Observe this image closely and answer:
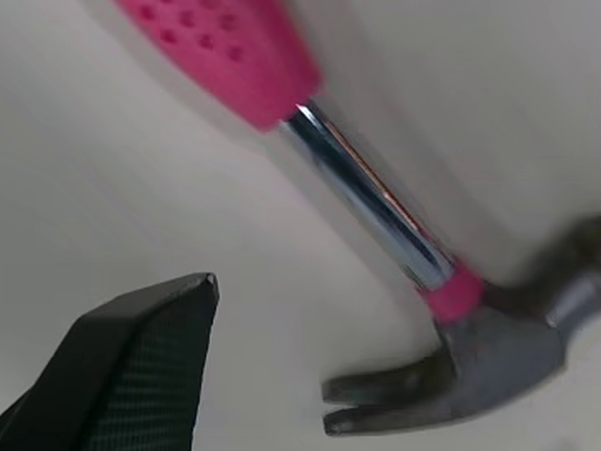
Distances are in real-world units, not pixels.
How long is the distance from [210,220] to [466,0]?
0.198ft

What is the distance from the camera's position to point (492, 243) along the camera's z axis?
126 mm

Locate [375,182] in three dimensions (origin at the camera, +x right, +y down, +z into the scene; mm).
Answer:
(14, -8, 120)

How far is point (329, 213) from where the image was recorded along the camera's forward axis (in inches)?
4.85

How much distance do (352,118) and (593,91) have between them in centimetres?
4.6

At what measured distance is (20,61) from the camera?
0.367 ft

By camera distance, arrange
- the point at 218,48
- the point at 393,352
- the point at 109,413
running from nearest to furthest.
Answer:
the point at 109,413, the point at 218,48, the point at 393,352

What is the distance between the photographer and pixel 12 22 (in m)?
0.109

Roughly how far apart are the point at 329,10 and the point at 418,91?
0.069 feet

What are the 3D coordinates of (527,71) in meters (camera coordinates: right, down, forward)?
(0.041, -0.028, 0.114)

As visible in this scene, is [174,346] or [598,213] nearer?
[174,346]

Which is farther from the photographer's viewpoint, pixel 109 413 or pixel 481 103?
pixel 481 103

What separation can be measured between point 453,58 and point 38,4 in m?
0.069

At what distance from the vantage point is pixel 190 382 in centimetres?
8.9

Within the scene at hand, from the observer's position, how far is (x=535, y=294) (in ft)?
0.408

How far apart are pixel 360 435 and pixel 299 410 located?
14 millimetres

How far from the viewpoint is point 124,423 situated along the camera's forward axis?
0.068 metres

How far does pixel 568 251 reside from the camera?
0.123m

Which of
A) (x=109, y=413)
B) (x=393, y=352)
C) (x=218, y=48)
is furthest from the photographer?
(x=393, y=352)

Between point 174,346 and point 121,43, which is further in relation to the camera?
point 121,43

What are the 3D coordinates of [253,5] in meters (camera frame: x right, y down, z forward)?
(-0.007, -0.035, 0.105)

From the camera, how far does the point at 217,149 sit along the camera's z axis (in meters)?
0.118
